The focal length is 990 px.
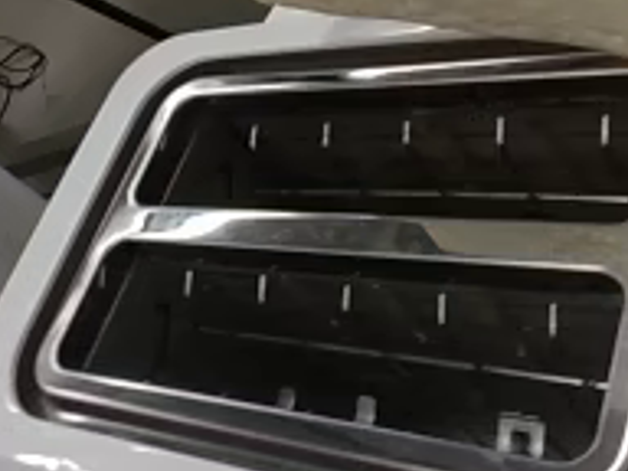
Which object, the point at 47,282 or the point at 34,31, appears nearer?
the point at 47,282

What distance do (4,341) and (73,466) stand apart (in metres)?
0.045

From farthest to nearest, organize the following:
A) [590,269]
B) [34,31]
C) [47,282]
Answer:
[34,31], [47,282], [590,269]

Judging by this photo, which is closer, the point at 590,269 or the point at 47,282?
the point at 590,269

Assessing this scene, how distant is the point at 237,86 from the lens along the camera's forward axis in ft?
0.886

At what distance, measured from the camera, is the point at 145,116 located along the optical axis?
28.0cm

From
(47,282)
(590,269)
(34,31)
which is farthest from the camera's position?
(34,31)

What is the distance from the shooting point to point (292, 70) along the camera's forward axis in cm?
26.3

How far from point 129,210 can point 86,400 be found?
0.173ft

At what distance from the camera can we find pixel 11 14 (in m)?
2.518

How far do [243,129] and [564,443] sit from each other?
12.8cm

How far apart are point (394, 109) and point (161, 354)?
86 millimetres

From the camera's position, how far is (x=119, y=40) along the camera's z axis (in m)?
2.205

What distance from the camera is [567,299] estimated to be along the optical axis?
0.195 metres

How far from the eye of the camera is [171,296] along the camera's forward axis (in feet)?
0.839

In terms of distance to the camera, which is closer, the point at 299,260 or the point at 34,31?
the point at 299,260

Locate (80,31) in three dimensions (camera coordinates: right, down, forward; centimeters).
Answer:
(-54.7, -48.0, 231.4)

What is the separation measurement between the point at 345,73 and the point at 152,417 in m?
0.097

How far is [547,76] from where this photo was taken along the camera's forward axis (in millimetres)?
218

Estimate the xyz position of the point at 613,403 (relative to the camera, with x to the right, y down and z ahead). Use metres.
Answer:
(0.052, 0.029, 0.173)

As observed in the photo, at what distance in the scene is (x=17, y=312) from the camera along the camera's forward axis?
25.8 centimetres

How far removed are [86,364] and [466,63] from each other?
0.117 metres

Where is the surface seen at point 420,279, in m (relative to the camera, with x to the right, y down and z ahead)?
(0.023, 0.010, 0.213)
